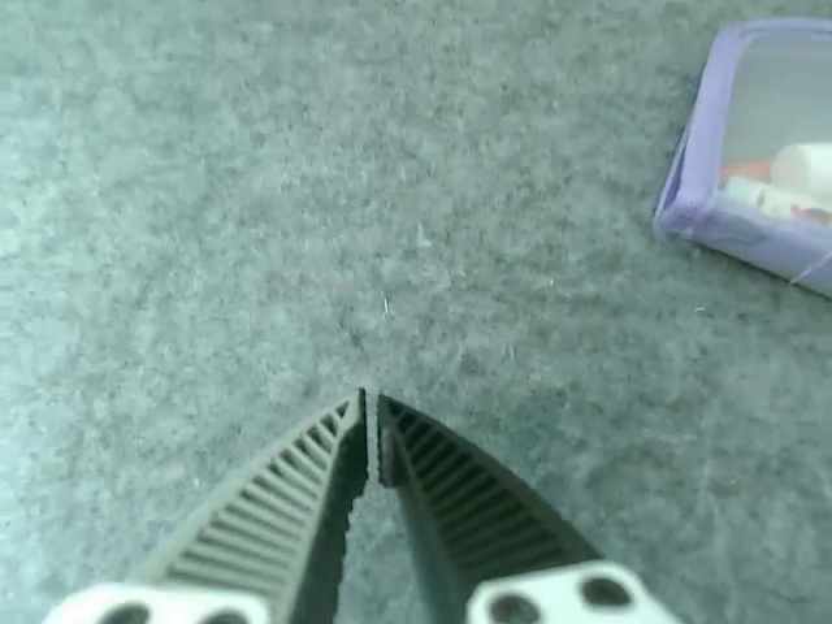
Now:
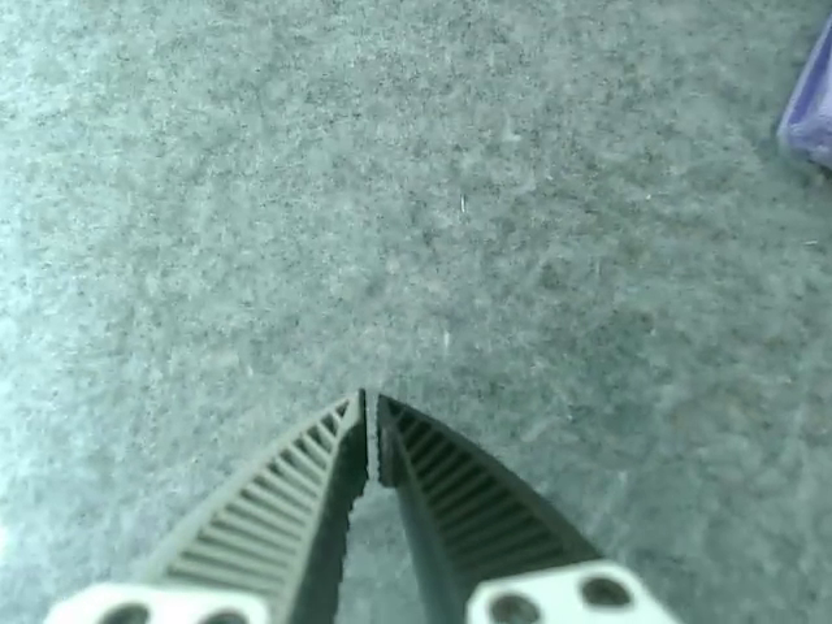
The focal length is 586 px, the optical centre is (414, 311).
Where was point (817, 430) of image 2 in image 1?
[726, 482]
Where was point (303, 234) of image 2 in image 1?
[241, 347]
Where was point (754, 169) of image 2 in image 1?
[642, 249]
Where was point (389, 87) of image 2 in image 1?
[313, 207]
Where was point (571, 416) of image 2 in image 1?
hidden
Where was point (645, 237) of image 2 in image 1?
[552, 319]
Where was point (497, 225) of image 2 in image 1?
[419, 321]
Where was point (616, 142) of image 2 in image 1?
[519, 237]
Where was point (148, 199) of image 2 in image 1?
[94, 328]
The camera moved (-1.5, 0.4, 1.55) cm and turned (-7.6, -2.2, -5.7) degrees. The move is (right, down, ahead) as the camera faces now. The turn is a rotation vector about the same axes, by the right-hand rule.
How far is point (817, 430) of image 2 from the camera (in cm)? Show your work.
Same point in image 1: (726, 482)
Lens distortion: small
With the camera's turn undone = (726, 482) rotated by (7.6, 2.2, 5.7) degrees = (730, 434)
Disparity in x = 730 − 817 = -87 px
Pixels from centre = 730 − 414 = 316 px
Depth = (focal length × move right − pixels from centre × move ahead) / disparity = (586 × (-1.5) − 316 × 1.55) / (-87) = (-879 − 489.8) / (-87) = -1368.8 / (-87) = 15.7 cm
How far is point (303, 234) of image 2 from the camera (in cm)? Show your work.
Same point in image 1: (241, 347)
Lens distortion: small
With the camera's turn undone = (241, 347) rotated by (7.6, 2.2, 5.7) degrees = (266, 253)
Disparity in x = 266 − 303 = -37 px
Pixels from centre = 266 − 414 = -148 px
Depth = (focal length × move right − pixels from centre × move ahead) / disparity = (586 × (-1.5) − (-148) × 1.55) / (-37) = (-879 − (-229.4)) / (-37) = -649.6 / (-37) = 17.6 cm
